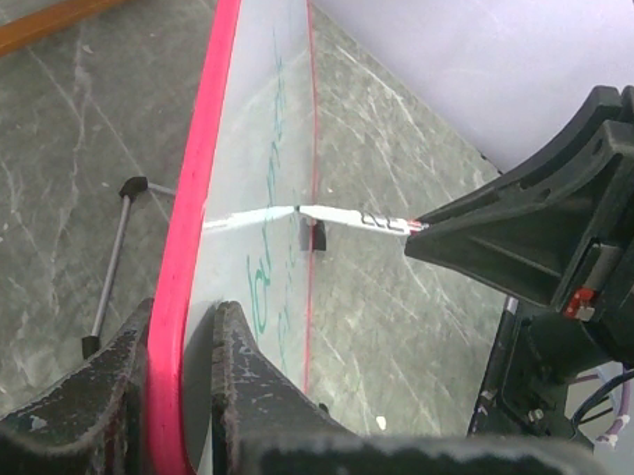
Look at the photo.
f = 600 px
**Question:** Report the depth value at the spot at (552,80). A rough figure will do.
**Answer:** I'd estimate 30 in.

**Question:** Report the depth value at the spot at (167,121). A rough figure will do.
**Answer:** I'd estimate 19 in.

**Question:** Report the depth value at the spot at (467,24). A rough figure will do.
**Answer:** I'd estimate 30 in.

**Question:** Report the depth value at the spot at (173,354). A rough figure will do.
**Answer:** I'd estimate 4 in.

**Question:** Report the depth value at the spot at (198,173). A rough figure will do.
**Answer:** I'd estimate 5 in.

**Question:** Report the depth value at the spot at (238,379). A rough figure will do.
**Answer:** I'd estimate 4 in.

